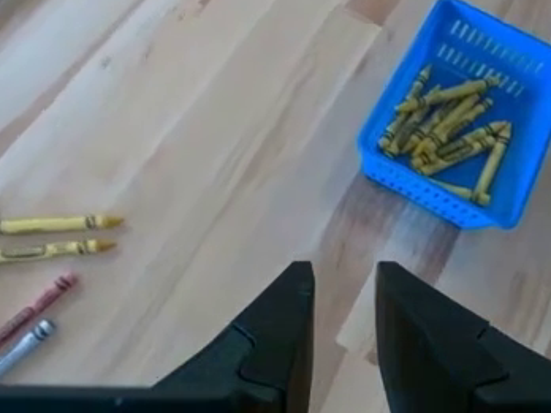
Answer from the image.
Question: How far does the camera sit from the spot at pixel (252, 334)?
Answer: About 2.8 in

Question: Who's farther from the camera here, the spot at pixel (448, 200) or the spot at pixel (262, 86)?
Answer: The spot at pixel (262, 86)

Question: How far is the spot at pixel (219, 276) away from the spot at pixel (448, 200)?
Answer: About 6.4 in

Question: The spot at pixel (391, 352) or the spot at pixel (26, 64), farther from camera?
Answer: The spot at pixel (26, 64)

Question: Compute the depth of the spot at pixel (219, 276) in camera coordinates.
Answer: About 13.9 in

